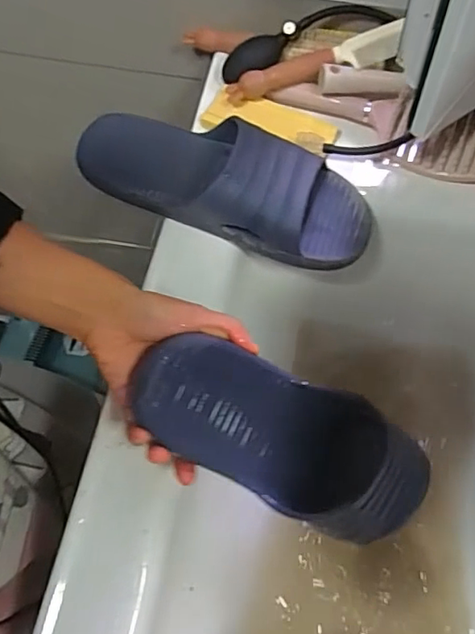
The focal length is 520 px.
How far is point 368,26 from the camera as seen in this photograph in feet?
1.72

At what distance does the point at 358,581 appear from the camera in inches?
18.92

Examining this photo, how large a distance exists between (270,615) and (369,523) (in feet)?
0.48

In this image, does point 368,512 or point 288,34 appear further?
point 288,34

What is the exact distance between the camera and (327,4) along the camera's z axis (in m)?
0.53

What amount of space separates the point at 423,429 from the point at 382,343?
0.332 feet

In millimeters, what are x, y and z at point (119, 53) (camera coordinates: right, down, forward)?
(-144, -328, 666)

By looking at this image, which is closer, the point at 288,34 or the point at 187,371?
the point at 187,371

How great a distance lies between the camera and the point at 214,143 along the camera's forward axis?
511 millimetres

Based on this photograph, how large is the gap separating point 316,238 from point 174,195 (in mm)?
138

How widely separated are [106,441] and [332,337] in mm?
265

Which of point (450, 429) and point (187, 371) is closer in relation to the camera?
point (187, 371)

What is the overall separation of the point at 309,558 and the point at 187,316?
0.27 metres

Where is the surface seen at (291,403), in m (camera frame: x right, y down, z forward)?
(0.042, 0.065, 0.398)

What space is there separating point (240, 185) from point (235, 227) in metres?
0.04

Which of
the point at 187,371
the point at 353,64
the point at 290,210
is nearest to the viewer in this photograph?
the point at 187,371

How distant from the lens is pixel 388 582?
0.48 meters

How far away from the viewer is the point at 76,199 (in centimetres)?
79.4

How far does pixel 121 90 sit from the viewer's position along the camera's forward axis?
70.2cm

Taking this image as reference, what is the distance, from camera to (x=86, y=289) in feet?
1.24

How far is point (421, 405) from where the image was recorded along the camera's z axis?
21.13 inches

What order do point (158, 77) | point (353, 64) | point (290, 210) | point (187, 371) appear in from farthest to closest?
point (158, 77) > point (353, 64) > point (290, 210) > point (187, 371)

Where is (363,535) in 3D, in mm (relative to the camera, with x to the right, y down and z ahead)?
(104, 177, 422)
